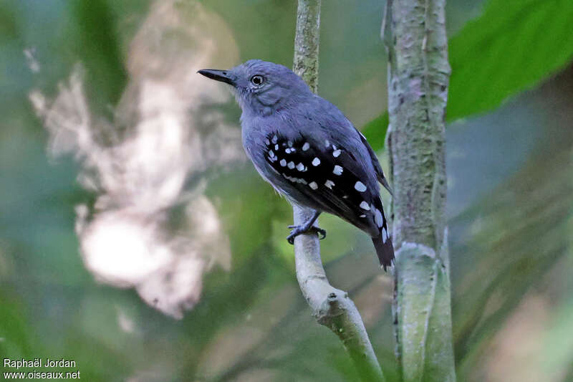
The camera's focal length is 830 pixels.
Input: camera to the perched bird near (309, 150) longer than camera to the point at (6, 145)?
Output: No.
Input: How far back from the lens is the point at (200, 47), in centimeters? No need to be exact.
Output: Relative to the camera, the point at (200, 47) sits at a depth of 42 cm.
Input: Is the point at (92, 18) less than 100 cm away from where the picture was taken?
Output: Yes.
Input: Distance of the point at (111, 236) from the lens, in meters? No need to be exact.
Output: From where the picture was taken, the point at (111, 236) is about 0.37 m away.
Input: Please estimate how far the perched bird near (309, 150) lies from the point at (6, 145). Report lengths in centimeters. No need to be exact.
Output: The distance separating the perched bird near (309, 150) and the point at (6, 145) is roughly 17 cm.
